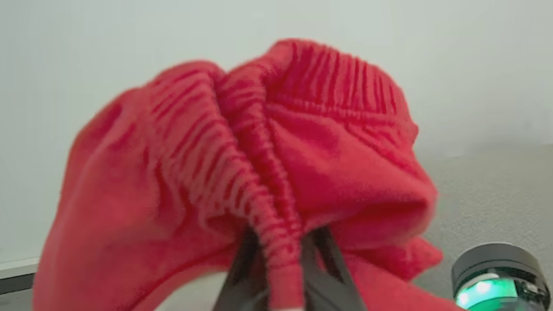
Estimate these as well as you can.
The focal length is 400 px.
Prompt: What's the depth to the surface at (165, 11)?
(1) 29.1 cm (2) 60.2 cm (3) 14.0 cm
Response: 2

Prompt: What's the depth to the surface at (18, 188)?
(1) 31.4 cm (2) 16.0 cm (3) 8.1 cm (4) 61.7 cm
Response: 4

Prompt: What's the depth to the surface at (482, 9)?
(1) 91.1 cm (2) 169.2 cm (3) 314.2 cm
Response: 1

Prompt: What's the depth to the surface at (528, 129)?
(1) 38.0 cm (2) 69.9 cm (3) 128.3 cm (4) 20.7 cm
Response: 3

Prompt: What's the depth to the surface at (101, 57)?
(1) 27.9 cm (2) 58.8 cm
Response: 2

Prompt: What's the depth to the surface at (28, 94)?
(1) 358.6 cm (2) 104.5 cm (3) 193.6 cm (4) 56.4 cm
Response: 4

